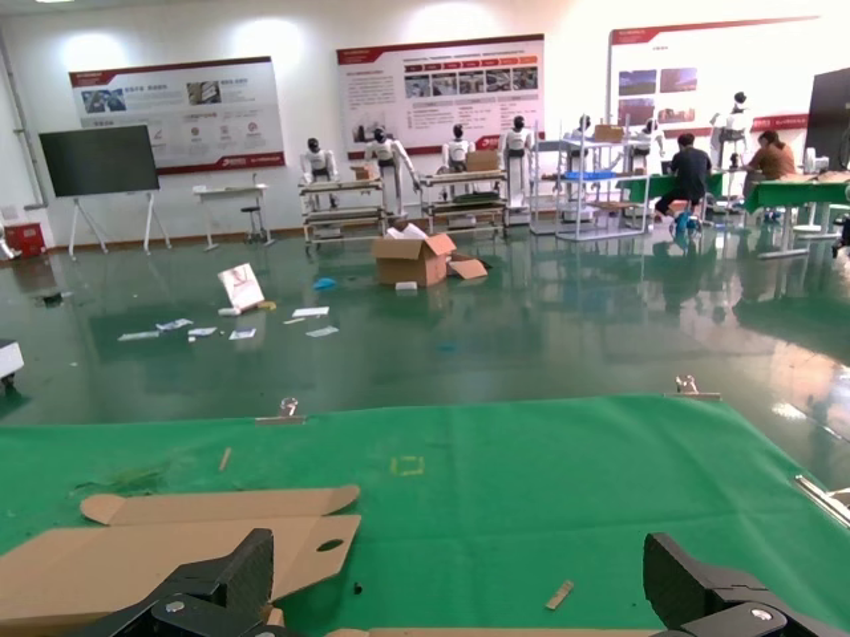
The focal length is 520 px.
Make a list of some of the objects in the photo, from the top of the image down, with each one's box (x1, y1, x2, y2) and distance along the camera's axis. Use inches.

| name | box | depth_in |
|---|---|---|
| wall poster board | [607, 16, 821, 137] | 254.7 |
| wall poster board | [337, 35, 543, 159] | 267.0 |
| wall poster board | [70, 57, 284, 175] | 261.2 |
| white humanoid robot | [711, 92, 752, 169] | 257.7 |
| white humanoid robot | [498, 115, 534, 210] | 273.6 |
| white humanoid robot | [441, 125, 475, 200] | 274.2 |
| white humanoid robot | [364, 127, 420, 218] | 274.5 |
| white humanoid robot | [301, 138, 339, 210] | 273.9 |
| red box | [4, 223, 45, 257] | 256.0 |
| small cardboard scrap | [218, 263, 264, 312] | 157.8 |
| open brown cardboard box | [0, 486, 360, 637] | 16.9 |

